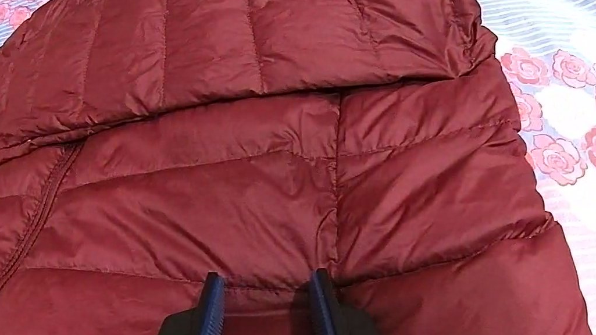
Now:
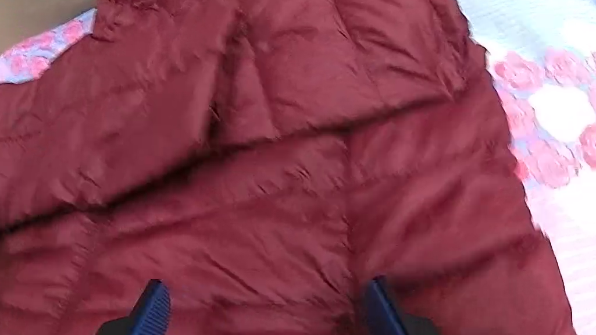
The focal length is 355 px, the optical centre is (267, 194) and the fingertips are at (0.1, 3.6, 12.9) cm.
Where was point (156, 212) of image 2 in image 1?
[120, 165]
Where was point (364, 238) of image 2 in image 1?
[355, 214]
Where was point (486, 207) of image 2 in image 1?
[494, 190]
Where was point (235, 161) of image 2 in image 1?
[214, 115]
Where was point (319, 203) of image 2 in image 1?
[307, 170]
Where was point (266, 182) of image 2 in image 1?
[248, 141]
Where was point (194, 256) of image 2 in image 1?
[157, 218]
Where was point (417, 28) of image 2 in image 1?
[428, 5]
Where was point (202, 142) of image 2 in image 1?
[182, 90]
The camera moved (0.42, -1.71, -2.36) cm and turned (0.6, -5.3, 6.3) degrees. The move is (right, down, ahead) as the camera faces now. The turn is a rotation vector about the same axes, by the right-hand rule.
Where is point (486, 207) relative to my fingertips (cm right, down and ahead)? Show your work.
In image 1: (494, 190)
Lens distortion: large, but it has little effect on this depth
Corrected for the turn = (494, 190) rotated by (-0.6, 5.3, -6.3) degrees = (541, 165)
Shift in x = 541 - 486 = 55 px
Pixels from centre = 541 - 267 = 274 px
Depth = (focal length * move right - pixels from centre * move ahead) / shift = (355 * 0.42 - 274 * (-2.36)) / 55 = (149.1 - (-646.64)) / 55 = 795.74 / 55 = 14.5 cm
Right of the camera ≈ 10.4 cm
Down from the camera ≈ 0.6 cm
Offset = (right, down, depth) - fingertips = (10.4, 0.6, 14.5) - (0.1, 3.6, 12.9) = (10.3, -3.0, 1.6) cm
Between the fingers? no
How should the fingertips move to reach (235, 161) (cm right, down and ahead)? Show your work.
In image 1: (214, 115)
Lens distortion: small
Corrected for the turn = (214, 115) rotated by (-0.6, 5.3, -6.3) degrees = (239, 124)
Shift in y = 124 - 161 = -37 px
Pixels from centre = 124 - 194 = -70 px
Depth = (focal length * move down - pixels from centre * move ahead) / shift = (355 * (-1.71) - (-70) * (-2.36)) / (-37) = (-607.05 - 165.2) / (-37) = -772.25 / (-37) = 20.9 cm
Right of the camera = (x - centre x) * depth / focal length = (235 - 267) * 20.9 / 355 = -1.9 cm
Down from the camera = (y - centre y) * depth / focal length = (161 - 194) * 20.9 / 355 = -1.9 cm
Offset = (right, down, depth) - fingertips = (-1.9, -1.9, 20.9) - (0.1, 3.6, 12.9) = (-2.0, -5.5, 8.0) cm
Between the fingers? no
